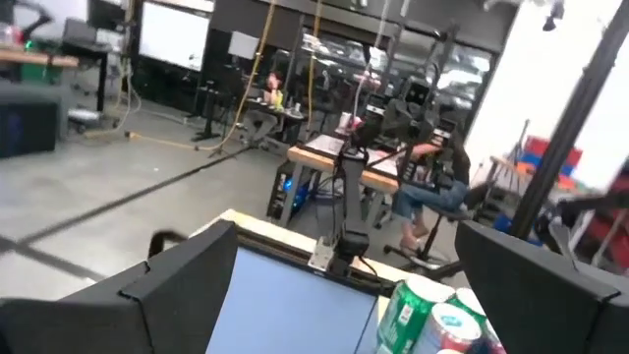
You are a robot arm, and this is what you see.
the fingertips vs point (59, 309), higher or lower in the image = higher
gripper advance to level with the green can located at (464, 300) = 21 centimeters
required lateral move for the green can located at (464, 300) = right
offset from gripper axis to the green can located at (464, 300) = right 17 centimeters / down 21 centimeters
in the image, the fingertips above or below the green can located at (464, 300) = above
